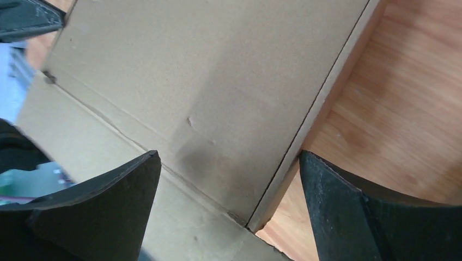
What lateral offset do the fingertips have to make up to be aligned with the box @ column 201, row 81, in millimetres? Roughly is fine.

left: 14

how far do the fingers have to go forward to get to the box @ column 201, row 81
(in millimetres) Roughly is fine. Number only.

52

